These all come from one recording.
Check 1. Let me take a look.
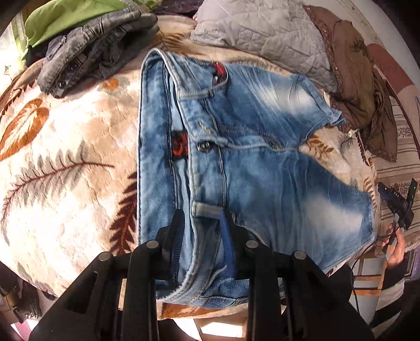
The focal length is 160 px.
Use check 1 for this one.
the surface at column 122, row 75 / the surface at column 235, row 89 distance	20 cm
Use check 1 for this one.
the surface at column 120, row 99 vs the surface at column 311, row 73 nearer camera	The surface at column 120, row 99
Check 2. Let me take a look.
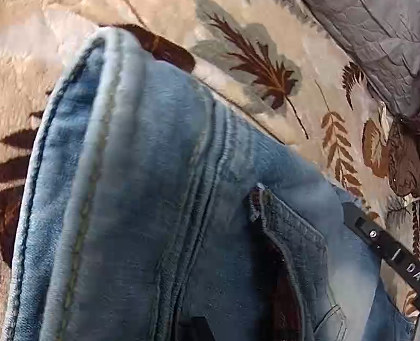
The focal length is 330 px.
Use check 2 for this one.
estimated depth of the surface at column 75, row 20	15 cm
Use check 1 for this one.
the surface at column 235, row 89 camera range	25 cm
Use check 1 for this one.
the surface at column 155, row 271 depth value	6 cm
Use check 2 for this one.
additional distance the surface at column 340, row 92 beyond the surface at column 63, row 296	37 cm
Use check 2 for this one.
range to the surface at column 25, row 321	9 cm
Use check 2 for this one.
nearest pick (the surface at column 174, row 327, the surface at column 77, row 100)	The surface at column 174, row 327
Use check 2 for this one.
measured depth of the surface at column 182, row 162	10 cm
